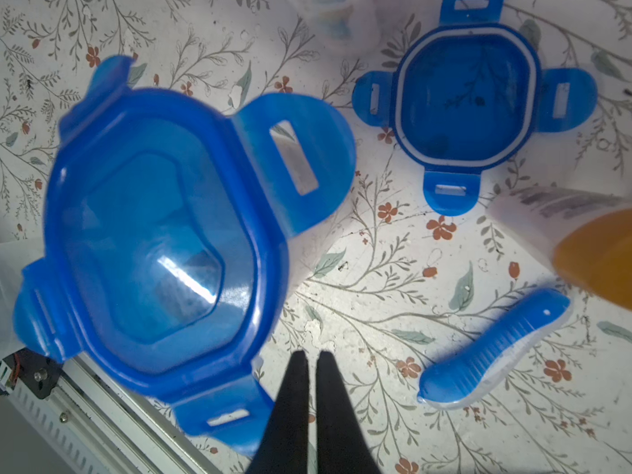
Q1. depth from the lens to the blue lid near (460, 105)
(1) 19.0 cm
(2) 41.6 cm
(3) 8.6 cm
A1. (1)

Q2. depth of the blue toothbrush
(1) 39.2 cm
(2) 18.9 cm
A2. (2)

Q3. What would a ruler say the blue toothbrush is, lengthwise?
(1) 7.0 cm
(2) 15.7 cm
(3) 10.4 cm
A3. (3)

